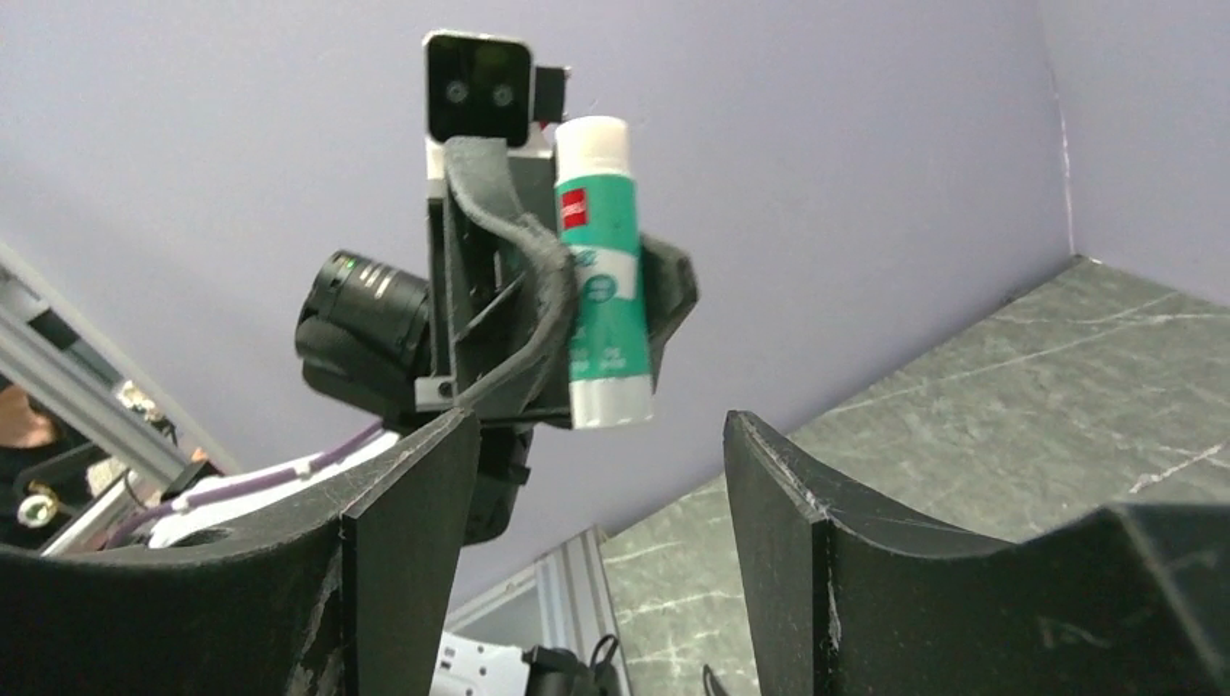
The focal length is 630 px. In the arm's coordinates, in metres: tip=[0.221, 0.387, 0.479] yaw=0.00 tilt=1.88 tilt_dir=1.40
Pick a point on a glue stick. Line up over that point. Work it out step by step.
Glue stick: at (595, 187)
Where the gripper would land: (602, 423)
Gap right in the picture ≈ 0.022 m
Gap up in the picture ≈ 0.025 m
Picture right, in the arm's axes = (cos(yaw), sin(yaw)) = (cos(0.00), sin(0.00)) = (1.000, 0.000)
Picture up, in the arm's axes = (-sin(yaw), cos(yaw)) = (0.000, 1.000)
Move = gap right × picture right + gap up × picture up = 0.022 × (1.000, 0.000) + 0.025 × (0.000, 1.000) = (0.022, 0.025) m
New position = tip + move = (0.221, 0.387) + (0.022, 0.025) = (0.243, 0.412) m
Length of the move = √(0.022² + 0.025²) = 0.033 m
Lined up before moving (within 0.02 m)? 0.033 ≥ 0.02, so no
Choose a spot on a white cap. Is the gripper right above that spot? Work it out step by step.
White cap: at (591, 138)
Where the gripper would land: (602, 423)
Gap right in the picture ≈ 0.026 m
Gap up in the picture ≈ 0.032 m
Picture right, in the arm's axes = (cos(yaw), sin(yaw)) = (cos(0.00), sin(0.00)) = (1.000, 0.000)
Picture up, in the arm's axes = (-sin(yaw), cos(yaw)) = (0.000, 1.000)
Move = gap right × picture right + gap up × picture up = 0.026 × (1.000, 0.000) + 0.032 × (0.000, 1.000) = (0.026, 0.032) m
New position = tip + move = (0.221, 0.387) + (0.026, 0.032) = (0.247, 0.419) m
Length of the move = √(0.026² + 0.032²) = 0.041 m
Lined up (within 0.02 m)? 0.041 ≥ 0.02, so no
